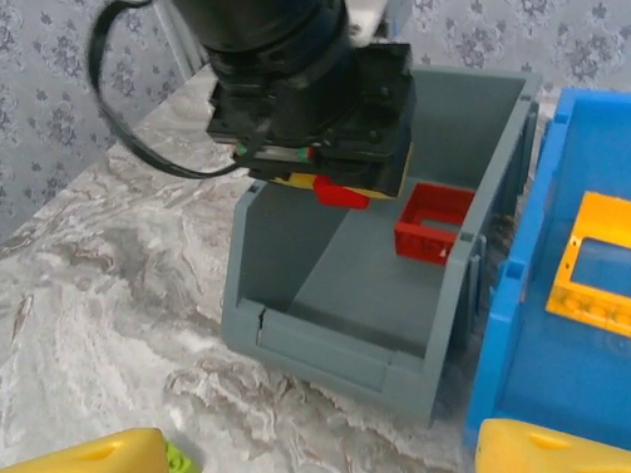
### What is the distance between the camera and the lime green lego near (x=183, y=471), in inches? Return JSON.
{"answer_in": 12.2}

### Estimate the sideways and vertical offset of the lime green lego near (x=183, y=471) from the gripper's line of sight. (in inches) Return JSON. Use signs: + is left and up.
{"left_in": 3.3, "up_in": -7.1}

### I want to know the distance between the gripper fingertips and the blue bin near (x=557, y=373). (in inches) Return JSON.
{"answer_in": 11.1}

